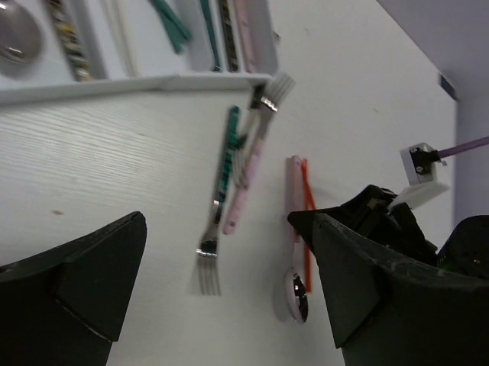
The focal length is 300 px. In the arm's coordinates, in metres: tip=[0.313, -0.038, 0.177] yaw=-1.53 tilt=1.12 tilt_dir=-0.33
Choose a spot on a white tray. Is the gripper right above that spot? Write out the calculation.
White tray: pixel (44, 72)
Spot straight below the gripper: (130, 219)
Gap right in the picture ≈ -0.077 m
Gap up in the picture ≈ 0.118 m
Picture right, in the arm's axes = (cos(yaw), sin(yaw)) = (cos(-1.53), sin(-1.53)) = (0.041, -0.999)
Picture up, in the arm's axes = (-sin(yaw), cos(yaw)) = (0.999, 0.041)
Move = gap right * picture right + gap up * picture up = -0.077 * (0.041, -0.999) + 0.118 * (0.999, 0.041) = (0.115, 0.082) m
New position = tip + move = (0.313, -0.038) + (0.115, 0.082) = (0.428, 0.044) m
Length of the move = sqrt(0.115^2 + 0.082^2) = 0.141 m
Lined up (within 0.02 m)? 0.141 >= 0.02, so no
